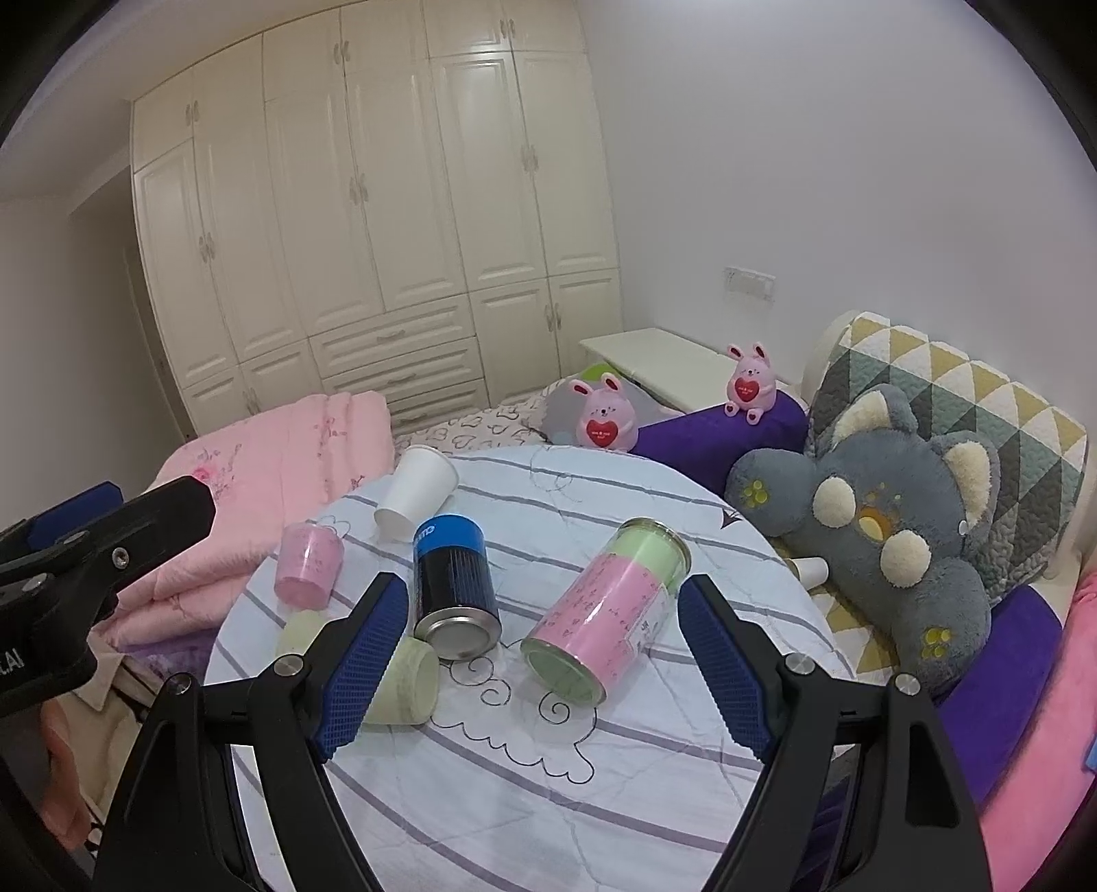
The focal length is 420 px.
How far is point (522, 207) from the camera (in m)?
1.680
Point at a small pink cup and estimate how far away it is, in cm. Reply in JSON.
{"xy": [310, 558], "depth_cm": 34.5}
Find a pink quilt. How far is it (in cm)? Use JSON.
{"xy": [272, 468], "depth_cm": 98.3}
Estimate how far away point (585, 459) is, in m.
0.510
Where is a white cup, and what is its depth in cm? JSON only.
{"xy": [424, 478], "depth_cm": 42.7}
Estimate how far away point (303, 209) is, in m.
1.381
